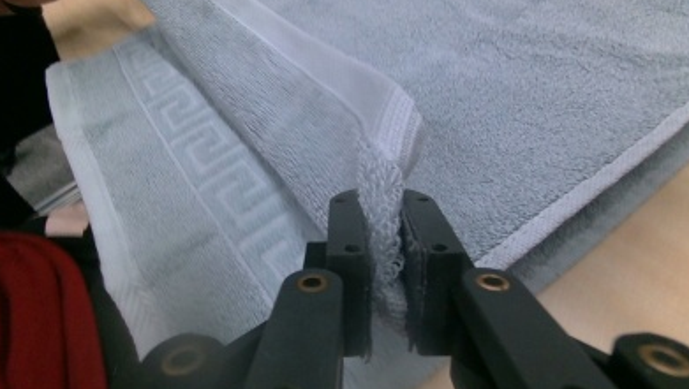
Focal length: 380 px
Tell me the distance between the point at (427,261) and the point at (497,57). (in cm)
About 17.0 cm.

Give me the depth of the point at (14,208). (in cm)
About 43.0 cm.

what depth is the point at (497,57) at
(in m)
About 0.204 m.

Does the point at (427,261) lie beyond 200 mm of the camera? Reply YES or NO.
NO.

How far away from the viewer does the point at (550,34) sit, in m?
About 0.204 m.

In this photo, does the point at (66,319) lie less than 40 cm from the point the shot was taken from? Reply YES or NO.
YES.

